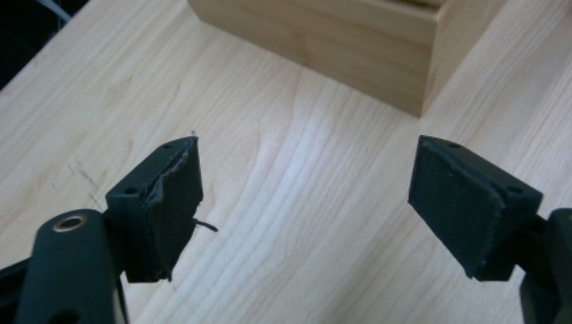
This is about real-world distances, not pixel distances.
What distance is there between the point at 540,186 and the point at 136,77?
1.043ft

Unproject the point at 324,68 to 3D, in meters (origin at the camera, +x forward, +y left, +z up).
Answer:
(0.204, -0.027, 0.066)

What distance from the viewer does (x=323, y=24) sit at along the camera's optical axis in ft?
0.537

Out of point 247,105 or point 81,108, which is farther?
point 81,108

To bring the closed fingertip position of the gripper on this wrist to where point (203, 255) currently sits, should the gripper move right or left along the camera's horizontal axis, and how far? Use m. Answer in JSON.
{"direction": "left", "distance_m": 0.063}

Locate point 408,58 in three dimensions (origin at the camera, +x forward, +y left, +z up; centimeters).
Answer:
(14.2, -5.9, 5.0)

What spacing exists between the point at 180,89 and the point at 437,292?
23.8 centimetres

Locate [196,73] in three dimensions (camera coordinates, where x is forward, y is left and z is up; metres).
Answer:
(0.257, 0.079, 0.078)

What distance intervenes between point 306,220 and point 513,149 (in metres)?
0.118

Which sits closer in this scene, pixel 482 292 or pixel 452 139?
pixel 482 292

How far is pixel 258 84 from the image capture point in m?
0.229

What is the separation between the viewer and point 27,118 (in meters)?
0.314

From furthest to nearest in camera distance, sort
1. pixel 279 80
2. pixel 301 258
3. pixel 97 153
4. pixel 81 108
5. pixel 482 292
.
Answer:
pixel 81 108
pixel 97 153
pixel 279 80
pixel 301 258
pixel 482 292

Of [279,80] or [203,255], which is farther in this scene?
[279,80]

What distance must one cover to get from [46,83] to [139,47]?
0.128m

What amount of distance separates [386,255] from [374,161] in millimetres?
55

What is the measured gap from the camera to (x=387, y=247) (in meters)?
0.155

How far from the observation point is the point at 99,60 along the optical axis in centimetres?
31.6

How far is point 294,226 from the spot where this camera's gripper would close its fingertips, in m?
0.074

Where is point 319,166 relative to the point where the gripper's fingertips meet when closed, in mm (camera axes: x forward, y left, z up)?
(74, -11, -1)

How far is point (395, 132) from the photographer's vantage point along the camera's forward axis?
0.179 meters

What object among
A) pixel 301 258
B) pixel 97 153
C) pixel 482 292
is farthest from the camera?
pixel 97 153

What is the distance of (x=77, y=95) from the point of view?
11.86 inches

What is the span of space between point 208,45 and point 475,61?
21.3cm

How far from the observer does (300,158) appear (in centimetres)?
19.2

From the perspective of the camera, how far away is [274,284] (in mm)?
166

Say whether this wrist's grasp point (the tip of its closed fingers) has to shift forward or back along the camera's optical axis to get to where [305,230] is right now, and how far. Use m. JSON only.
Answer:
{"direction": "forward", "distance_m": 0.061}
